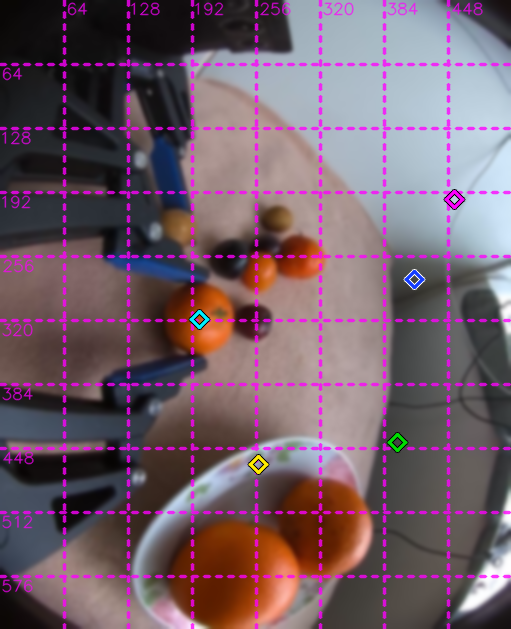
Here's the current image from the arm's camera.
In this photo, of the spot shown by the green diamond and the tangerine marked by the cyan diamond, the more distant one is the spot shown by the green diamond.
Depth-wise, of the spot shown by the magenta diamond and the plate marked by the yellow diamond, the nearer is the plate marked by the yellow diamond.
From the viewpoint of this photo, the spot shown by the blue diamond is 18 inches away.
